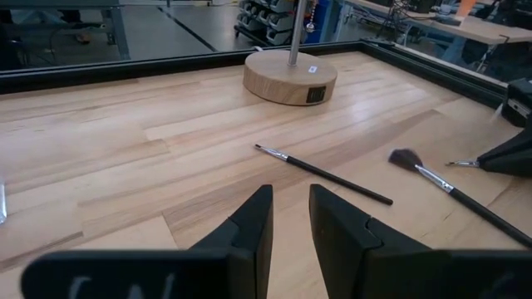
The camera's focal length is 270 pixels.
1. Would moving the gripper 5 inches in its pointing direction leave it still before the fluffy-headed makeup brush at pixel (403,158)? (Y/N)
Y
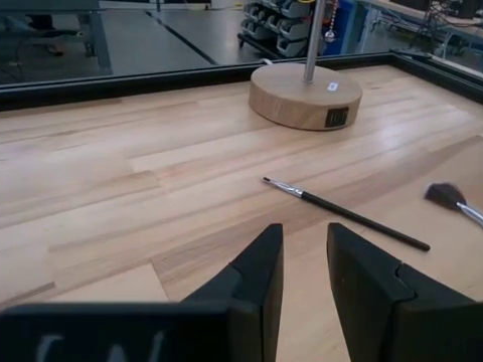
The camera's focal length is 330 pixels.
2. Would moving the gripper 10 inches in its pointing direction leave it still before the fluffy-headed makeup brush at pixel (443,194)? (Y/N)
N
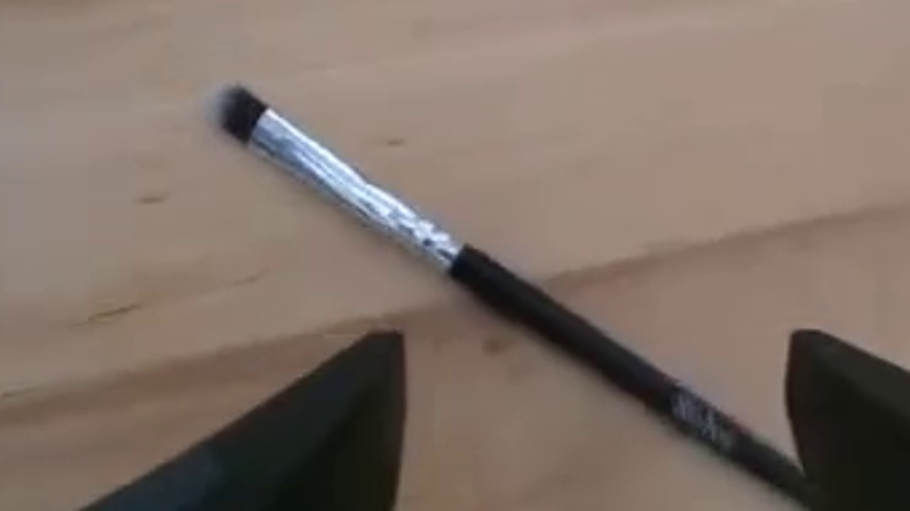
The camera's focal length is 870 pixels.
3. Would moving the gripper 3.2 inches in its pointing direction leave it still before the silver ferrule at pixel (282,140)? (Y/N)
N
